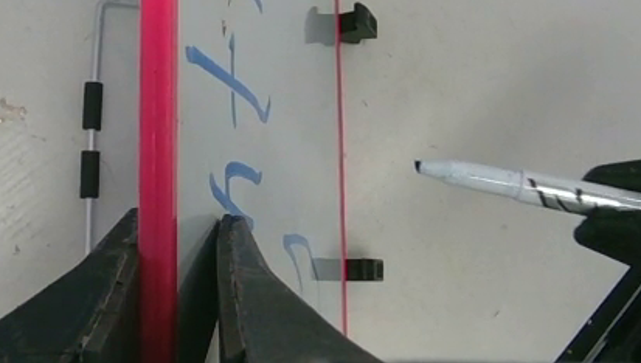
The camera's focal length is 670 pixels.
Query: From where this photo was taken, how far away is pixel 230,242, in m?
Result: 0.118 m.
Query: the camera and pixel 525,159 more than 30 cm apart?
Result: Yes.
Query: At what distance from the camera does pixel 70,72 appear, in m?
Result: 0.356 m.
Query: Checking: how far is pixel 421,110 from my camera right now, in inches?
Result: 18.2 in.
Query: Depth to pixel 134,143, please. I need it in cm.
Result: 37.0 cm.
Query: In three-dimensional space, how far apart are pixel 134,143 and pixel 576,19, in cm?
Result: 35.1 cm.
